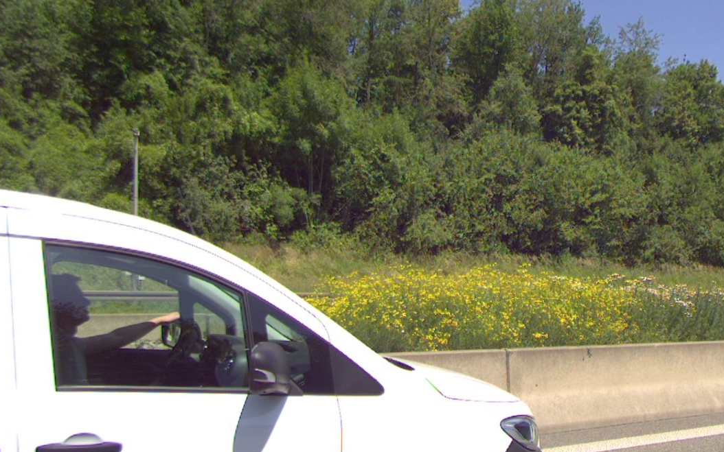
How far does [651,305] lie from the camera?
322 inches

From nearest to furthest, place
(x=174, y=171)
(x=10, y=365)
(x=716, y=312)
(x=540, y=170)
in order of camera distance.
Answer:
(x=10, y=365) → (x=716, y=312) → (x=174, y=171) → (x=540, y=170)

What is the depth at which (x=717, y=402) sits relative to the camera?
7593 mm

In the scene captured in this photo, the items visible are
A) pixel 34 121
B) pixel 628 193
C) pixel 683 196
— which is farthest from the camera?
pixel 683 196

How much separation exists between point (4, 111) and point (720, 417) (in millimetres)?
34332

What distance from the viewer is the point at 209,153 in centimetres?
3332

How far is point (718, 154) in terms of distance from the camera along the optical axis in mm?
51296

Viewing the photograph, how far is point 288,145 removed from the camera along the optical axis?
36.3 meters

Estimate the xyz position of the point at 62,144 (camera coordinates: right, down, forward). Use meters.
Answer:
(-13.58, -3.51, 33.61)

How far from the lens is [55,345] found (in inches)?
95.7

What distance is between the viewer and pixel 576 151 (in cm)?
3899

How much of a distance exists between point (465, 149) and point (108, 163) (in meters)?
19.1

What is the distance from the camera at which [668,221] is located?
46.1 metres

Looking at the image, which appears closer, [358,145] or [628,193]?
[358,145]

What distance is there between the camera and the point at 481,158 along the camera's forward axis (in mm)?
38486

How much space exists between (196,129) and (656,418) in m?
29.1

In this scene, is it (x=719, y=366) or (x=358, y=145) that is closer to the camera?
(x=719, y=366)

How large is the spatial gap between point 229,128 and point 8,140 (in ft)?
30.9

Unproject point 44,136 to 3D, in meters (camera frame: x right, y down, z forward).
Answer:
(-14.54, -3.87, 34.16)

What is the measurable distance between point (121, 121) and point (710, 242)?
37849mm

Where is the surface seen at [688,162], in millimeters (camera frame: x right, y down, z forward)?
(24924, -4777, 49443)

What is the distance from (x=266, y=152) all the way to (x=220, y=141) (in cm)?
307

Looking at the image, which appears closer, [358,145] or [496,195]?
[358,145]
